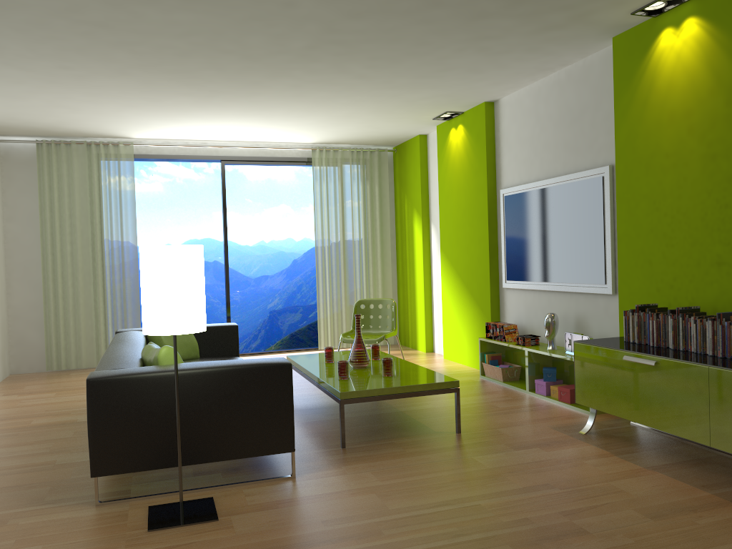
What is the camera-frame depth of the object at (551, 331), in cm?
513.0
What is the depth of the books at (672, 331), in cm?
368.1
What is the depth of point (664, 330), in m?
3.737
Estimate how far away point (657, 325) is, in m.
3.811
